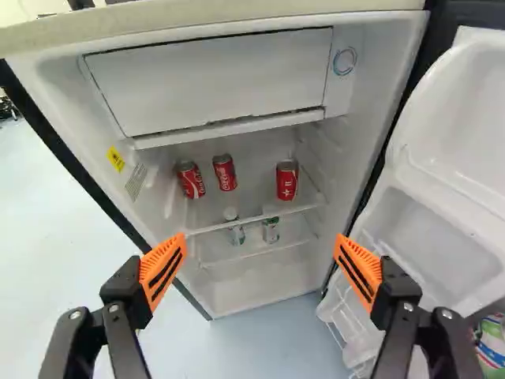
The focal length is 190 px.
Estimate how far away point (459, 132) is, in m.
0.205
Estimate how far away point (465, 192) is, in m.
0.181
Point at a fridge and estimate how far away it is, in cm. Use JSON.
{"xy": [383, 100], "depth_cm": 27.3}
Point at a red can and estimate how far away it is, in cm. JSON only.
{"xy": [286, 173], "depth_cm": 46.7}
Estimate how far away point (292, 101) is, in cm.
31.8
